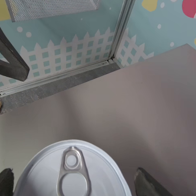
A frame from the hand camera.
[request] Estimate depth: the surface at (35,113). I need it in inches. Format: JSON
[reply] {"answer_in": 6.6}
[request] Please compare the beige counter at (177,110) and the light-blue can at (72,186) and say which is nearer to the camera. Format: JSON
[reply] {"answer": "light-blue can"}
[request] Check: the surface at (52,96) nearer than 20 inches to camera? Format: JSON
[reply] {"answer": true}
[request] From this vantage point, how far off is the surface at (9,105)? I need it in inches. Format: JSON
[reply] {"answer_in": 22.2}
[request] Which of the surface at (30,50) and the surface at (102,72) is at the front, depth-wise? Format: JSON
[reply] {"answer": "surface at (30,50)"}
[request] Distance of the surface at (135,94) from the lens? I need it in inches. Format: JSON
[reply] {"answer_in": 8.6}
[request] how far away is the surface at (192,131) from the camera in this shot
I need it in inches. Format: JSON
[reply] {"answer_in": 8.0}
